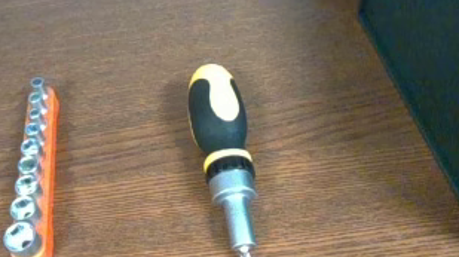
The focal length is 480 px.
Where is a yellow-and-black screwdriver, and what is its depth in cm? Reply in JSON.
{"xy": [217, 113], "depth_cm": 24.8}
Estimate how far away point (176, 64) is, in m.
0.315
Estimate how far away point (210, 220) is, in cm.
24.5
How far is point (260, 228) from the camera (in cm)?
23.9
